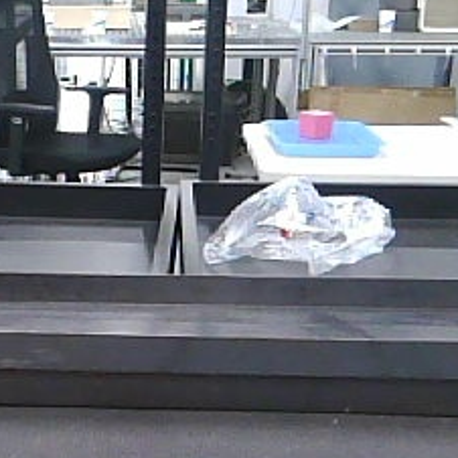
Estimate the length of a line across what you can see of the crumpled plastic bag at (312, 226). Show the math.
Actual size ≈ 27.2 cm
Endpoints: (224, 218), (393, 235)
Size in pixels = √((393 − 224)² + (235 − 218)²) = 170 px
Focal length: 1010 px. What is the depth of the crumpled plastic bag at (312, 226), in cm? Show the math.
Distance from the camera = focal length × actual size / size in pixels = 1010 × 27.2 / 170 = 161.6 cm
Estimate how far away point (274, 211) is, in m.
1.678
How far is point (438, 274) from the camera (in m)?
1.471
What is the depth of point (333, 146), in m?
2.250
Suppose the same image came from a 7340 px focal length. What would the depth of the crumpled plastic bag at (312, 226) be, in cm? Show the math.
Distance from the camera = focal length × actual size / size in pixels = 7340 × 27.2 / 170 = 1174.4 cm
